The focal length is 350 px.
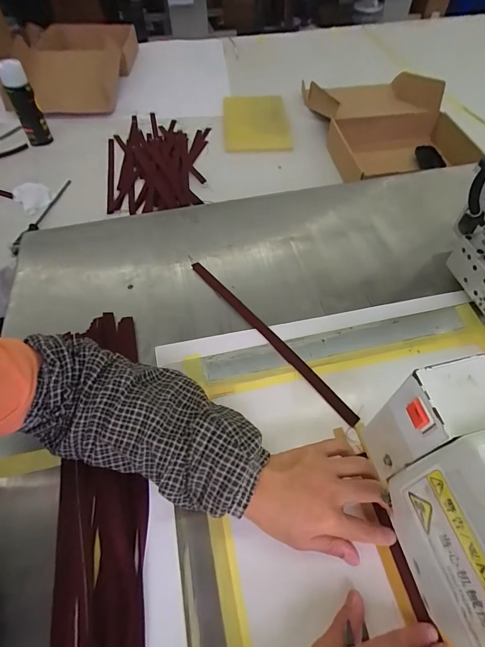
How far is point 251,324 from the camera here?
523 mm

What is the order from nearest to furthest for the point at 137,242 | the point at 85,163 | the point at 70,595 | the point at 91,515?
1. the point at 70,595
2. the point at 91,515
3. the point at 137,242
4. the point at 85,163

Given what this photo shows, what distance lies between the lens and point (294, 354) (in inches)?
19.43

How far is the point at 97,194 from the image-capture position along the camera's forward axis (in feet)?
2.84

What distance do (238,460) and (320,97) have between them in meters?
1.06

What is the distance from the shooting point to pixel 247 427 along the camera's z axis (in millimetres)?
385

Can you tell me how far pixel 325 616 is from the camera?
1.128 feet

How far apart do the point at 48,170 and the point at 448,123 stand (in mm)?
1112

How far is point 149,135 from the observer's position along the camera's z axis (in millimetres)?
1008

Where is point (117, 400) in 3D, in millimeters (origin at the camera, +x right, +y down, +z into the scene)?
(-134, 82, 375)

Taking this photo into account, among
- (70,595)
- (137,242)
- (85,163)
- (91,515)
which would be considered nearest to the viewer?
(70,595)

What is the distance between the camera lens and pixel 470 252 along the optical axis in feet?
1.67

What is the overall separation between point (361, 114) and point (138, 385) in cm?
101.7

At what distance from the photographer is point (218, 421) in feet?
1.21

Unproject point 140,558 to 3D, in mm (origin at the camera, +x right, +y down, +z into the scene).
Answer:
(-103, 238, 355)

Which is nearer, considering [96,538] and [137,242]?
[96,538]

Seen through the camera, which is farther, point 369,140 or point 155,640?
point 369,140

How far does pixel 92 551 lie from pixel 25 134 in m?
1.08

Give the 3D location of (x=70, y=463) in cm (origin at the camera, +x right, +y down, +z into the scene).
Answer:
(-19.2, 15.6, 39.1)

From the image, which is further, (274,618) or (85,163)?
(85,163)

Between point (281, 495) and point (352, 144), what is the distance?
1008 mm

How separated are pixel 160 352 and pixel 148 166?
63.4cm

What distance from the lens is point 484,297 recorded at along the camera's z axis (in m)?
0.50
